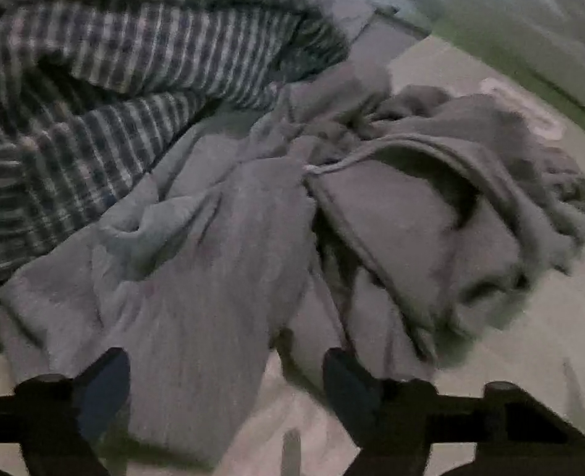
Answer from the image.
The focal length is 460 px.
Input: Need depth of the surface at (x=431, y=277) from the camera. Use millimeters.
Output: 207 mm
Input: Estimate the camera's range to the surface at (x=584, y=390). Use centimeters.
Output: 22.7 cm
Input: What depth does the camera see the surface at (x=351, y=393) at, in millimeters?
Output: 116 mm
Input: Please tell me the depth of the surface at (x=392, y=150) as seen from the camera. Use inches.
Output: 9.0 in
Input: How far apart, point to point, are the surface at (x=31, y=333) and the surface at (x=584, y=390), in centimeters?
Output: 30.0 cm
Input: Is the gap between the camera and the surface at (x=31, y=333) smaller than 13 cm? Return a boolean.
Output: false
